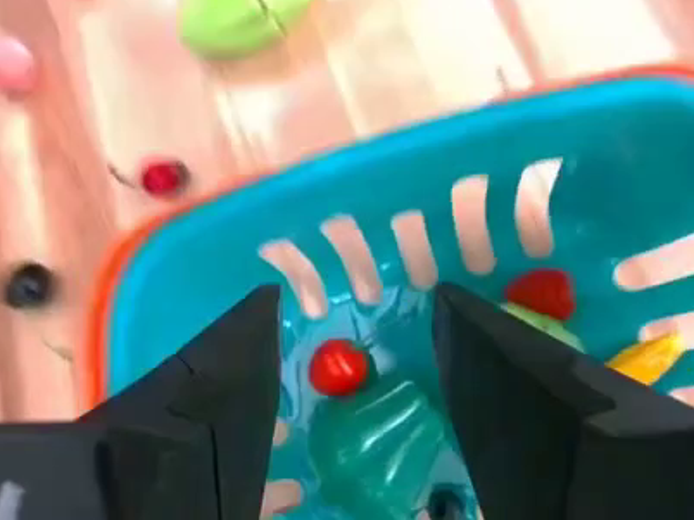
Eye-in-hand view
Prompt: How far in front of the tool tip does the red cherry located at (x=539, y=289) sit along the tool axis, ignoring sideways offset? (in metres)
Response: 0.107

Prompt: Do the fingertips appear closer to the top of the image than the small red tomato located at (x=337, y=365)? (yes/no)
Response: yes

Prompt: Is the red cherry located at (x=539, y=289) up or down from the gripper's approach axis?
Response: down

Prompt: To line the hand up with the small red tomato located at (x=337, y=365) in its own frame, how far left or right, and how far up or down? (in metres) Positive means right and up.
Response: [0.001, -0.095]

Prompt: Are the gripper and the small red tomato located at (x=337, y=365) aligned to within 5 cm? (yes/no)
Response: no

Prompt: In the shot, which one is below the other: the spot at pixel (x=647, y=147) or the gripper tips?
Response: the gripper tips

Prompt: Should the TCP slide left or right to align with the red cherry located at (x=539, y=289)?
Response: right

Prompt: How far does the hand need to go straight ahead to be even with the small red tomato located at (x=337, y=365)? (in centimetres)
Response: 11.1

